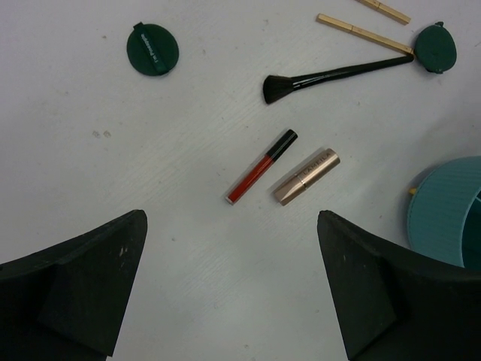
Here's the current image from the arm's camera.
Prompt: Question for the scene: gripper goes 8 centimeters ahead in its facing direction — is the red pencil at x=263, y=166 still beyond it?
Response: Yes

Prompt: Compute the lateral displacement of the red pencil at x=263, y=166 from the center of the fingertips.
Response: 2.8 centimeters to the right

